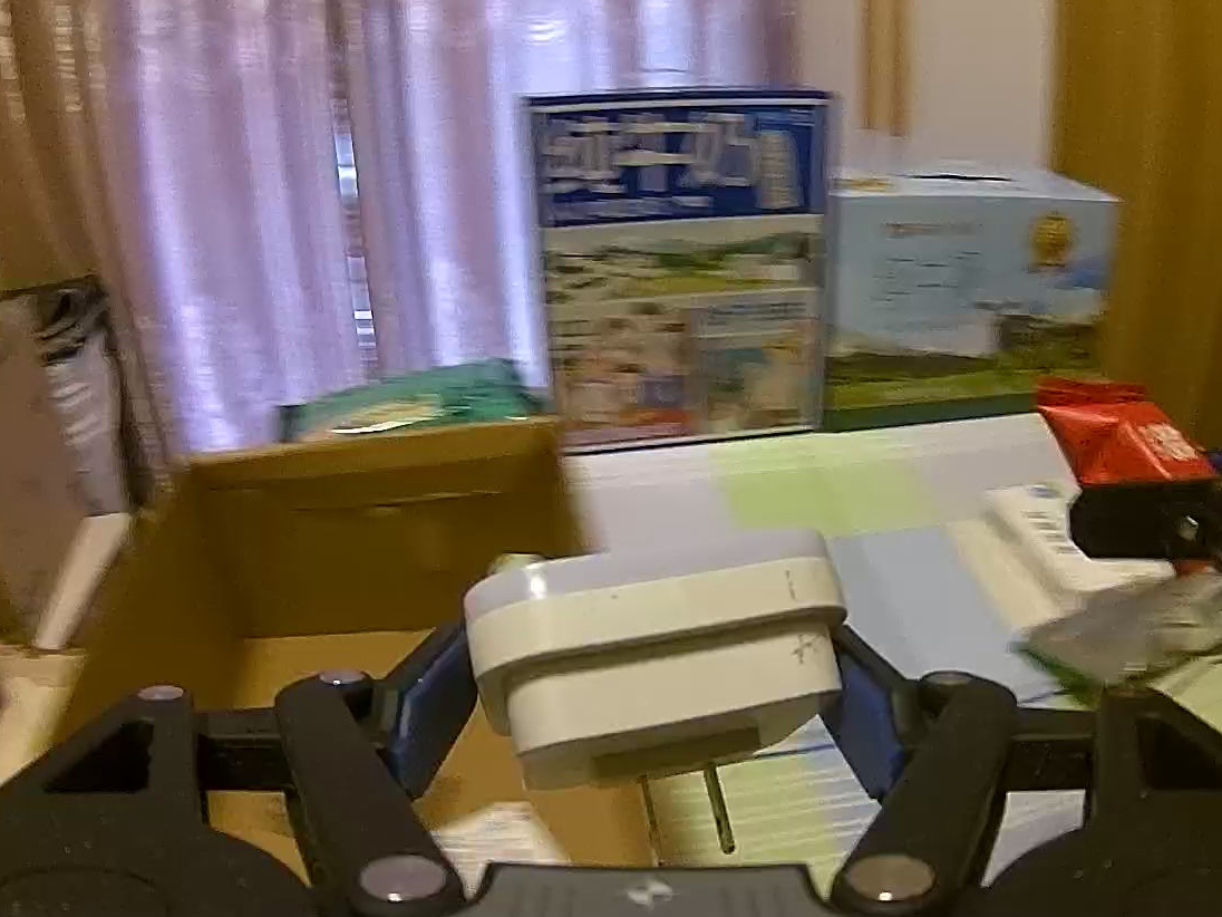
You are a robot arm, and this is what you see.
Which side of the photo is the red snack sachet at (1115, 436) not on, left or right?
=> left
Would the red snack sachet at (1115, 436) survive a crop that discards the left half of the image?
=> yes
